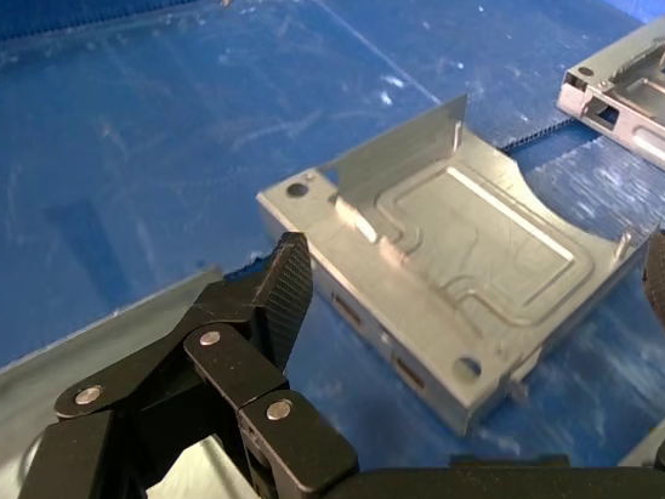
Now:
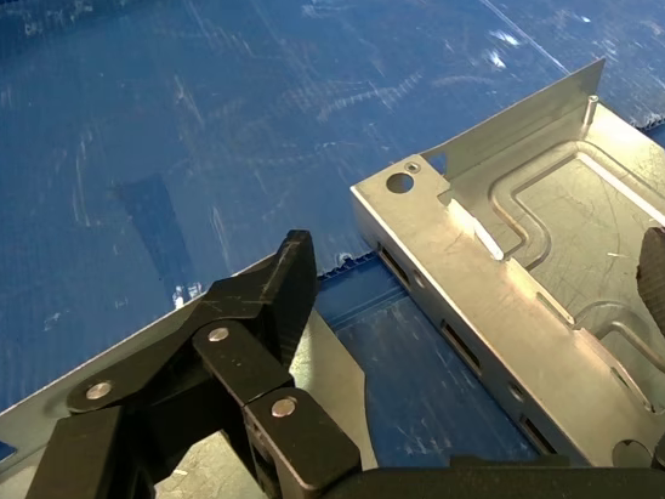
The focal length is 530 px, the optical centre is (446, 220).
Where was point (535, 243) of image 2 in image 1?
[411, 236]
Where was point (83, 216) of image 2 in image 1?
[17, 234]
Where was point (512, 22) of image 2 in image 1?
[400, 68]
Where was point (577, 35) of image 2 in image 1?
[452, 78]
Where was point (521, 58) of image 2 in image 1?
[406, 97]
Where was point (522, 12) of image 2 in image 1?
[409, 60]
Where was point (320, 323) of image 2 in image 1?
hidden
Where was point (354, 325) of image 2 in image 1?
hidden
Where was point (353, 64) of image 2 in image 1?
[263, 104]
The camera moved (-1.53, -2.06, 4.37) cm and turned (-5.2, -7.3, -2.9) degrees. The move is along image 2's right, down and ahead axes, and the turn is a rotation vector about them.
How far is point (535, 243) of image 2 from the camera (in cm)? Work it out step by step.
Match in image 1: (411, 236)
Lens distortion: small
Corrected for the turn = (411, 236) rotated by (5.2, 7.3, 2.9) degrees = (479, 188)
Shift in x = 479 - 535 = -56 px
Pixels from centre = 479 - 446 = 33 px
Depth = (focal length × move right - pixels from centre × move ahead) / shift = (530 × (-1.53) - 33 × 4.37) / (-56) = (-810.9 - 144.21) / (-56) = -955.11 / (-56) = 17.1 cm
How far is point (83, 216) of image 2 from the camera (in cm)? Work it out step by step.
Match in image 1: (17, 234)
Lens distortion: small
Corrected for the turn = (17, 234) rotated by (5.2, 7.3, 2.9) degrees = (119, 168)
Shift in y = 168 - 216 = -48 px
Pixels from centre = 168 - 220 = -52 px
Depth = (focal length × move down - pixels from centre × move ahead) / shift = (530 × (-2.06) - (-52) × 4.37) / (-48) = (-1091.8 - (-227.24)) / (-48) = -864.56 / (-48) = 18.0 cm
